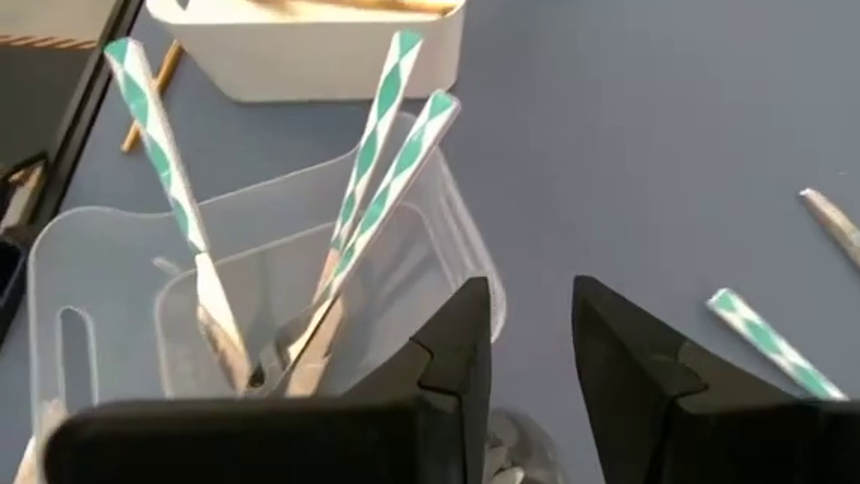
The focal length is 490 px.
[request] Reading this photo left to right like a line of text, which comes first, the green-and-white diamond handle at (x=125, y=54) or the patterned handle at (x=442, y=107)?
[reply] The green-and-white diamond handle.
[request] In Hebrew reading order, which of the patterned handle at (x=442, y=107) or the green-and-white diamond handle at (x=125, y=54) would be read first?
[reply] The patterned handle.
